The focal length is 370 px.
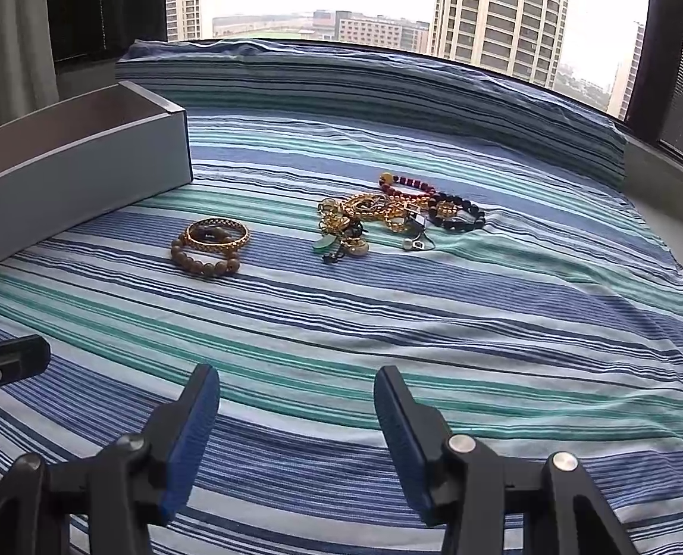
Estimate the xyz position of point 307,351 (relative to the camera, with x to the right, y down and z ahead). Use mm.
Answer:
(-24, 53, 259)

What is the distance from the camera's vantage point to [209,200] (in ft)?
1.292

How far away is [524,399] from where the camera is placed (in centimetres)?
24.4

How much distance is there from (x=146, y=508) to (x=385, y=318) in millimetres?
246

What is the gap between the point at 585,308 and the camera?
324 millimetres

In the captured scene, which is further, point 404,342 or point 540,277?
point 540,277

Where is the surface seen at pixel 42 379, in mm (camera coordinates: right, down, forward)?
(-221, 79, 198)

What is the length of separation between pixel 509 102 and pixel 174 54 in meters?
0.708

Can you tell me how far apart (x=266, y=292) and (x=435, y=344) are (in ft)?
0.468

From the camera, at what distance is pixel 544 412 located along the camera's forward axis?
9.32 inches

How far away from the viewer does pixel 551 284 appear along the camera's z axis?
34.6 cm

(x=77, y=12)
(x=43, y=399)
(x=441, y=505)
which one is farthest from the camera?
(x=77, y=12)

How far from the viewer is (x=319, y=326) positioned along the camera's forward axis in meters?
0.277

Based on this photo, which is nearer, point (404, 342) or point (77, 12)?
point (404, 342)

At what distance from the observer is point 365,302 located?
0.992 ft

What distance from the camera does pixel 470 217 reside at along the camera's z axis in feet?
1.400

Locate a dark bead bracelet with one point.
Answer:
(457, 214)

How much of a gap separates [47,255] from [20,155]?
330 millimetres
